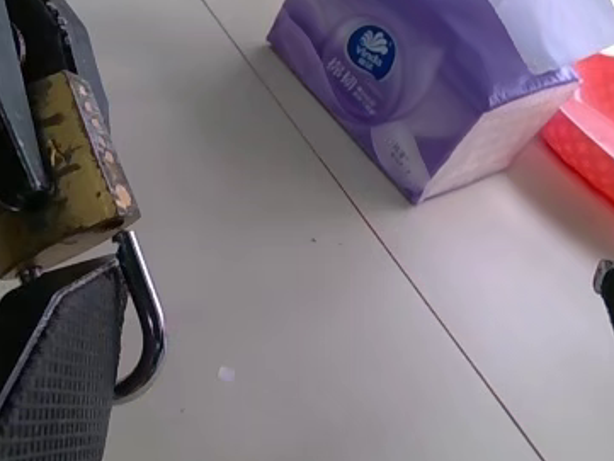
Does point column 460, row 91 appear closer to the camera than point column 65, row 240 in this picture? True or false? False.
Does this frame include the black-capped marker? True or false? False.
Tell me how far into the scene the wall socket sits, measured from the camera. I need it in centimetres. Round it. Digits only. Wall socket not visible.
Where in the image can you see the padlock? column 55, row 184
